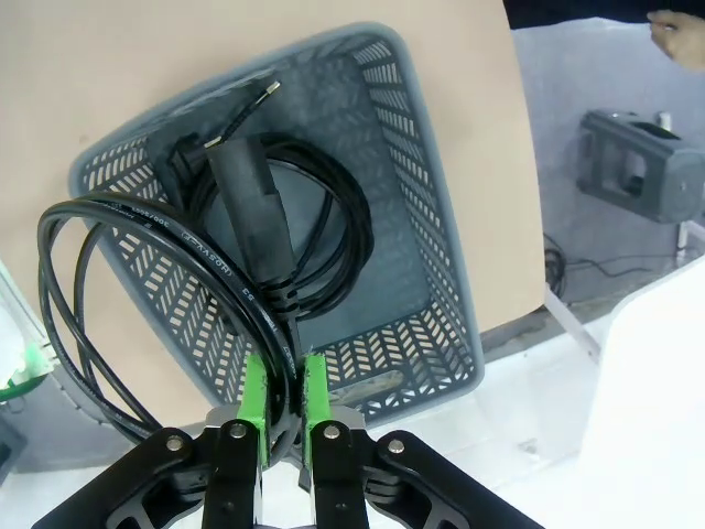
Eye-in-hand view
[INFO] distance from the surface at (x=449, y=370) to the surface at (x=204, y=49): 361 mm
[INFO] the surface at (x=563, y=359) to the surface at (x=554, y=54) straight line: 1190 mm
[INFO] real distance the surface at (x=648, y=56) to the surface at (x=434, y=486): 1742 mm
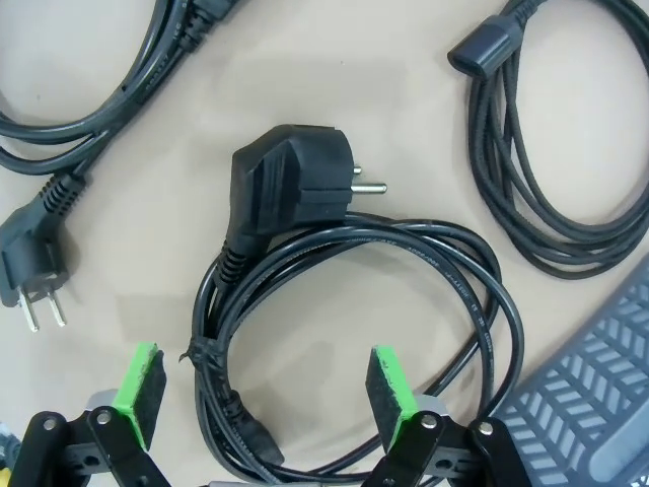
[INFO] distance from the surface at (x=237, y=206) to the chunky plug seen at (x=293, y=188): 21 mm
[INFO] the surface at (x=249, y=340) to the surface at (x=626, y=157) straight line: 234 mm
[INFO] real distance the surface at (x=521, y=445) to the surface at (x=42, y=403): 284 mm
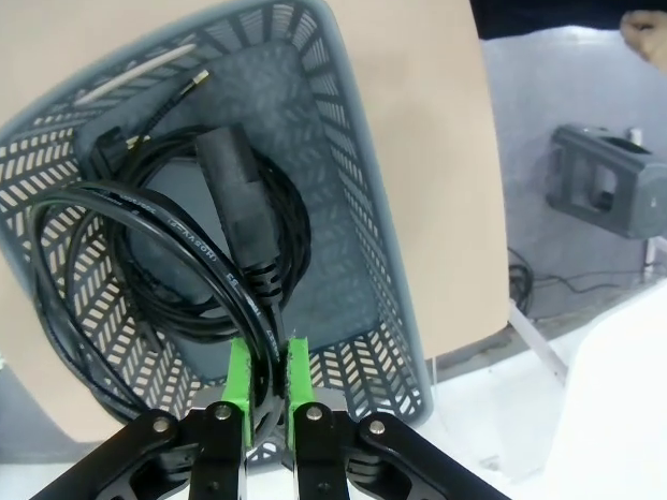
[INFO] distance from the surface at (x=487, y=14) to the surface at (x=418, y=386): 893 mm
[INFO] the surface at (x=516, y=359) to the surface at (x=652, y=267) straight line: 913 mm
[INFO] real distance the surface at (x=390, y=368) to the surface at (x=327, y=283): 95 mm
